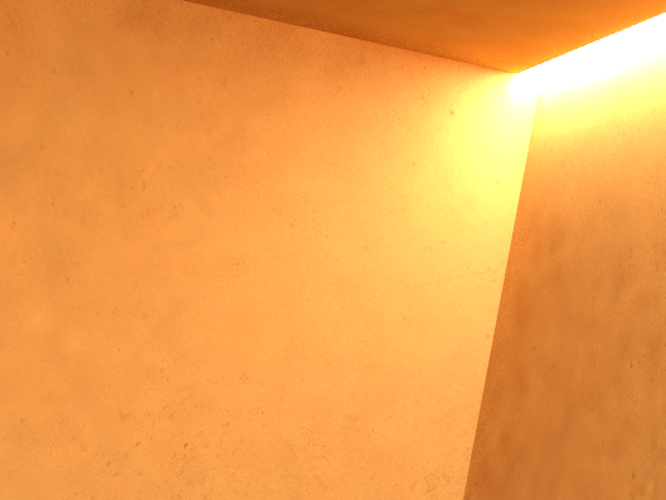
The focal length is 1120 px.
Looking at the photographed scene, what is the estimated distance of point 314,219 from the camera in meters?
5.26

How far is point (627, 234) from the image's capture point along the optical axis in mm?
4402

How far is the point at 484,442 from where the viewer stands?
5320 millimetres

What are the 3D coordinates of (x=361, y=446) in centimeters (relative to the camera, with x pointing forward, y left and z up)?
(531, -14, -94)

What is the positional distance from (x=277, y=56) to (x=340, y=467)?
1950mm

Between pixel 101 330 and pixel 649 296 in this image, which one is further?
pixel 101 330

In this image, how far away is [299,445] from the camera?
5233 mm

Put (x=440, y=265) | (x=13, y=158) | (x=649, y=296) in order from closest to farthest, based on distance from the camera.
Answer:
(x=649, y=296)
(x=13, y=158)
(x=440, y=265)

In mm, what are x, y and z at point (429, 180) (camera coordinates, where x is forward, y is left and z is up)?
(5397, -455, 324)

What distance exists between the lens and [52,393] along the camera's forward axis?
496 centimetres

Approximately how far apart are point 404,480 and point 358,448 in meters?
0.28

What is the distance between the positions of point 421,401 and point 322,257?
843mm

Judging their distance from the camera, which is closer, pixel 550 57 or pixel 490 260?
pixel 550 57

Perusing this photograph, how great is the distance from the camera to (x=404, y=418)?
5358 millimetres

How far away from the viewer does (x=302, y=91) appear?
17.2 ft

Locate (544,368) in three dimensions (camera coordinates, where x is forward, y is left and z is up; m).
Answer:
(4.86, -0.91, -0.51)

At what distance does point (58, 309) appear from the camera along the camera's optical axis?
16.3 ft

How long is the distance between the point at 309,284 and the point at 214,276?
1.47 ft

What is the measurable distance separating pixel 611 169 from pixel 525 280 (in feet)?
2.58

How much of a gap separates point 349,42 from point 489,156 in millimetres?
863

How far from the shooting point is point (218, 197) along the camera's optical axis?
5.16 meters

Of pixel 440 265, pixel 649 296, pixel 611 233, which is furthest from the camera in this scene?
pixel 440 265
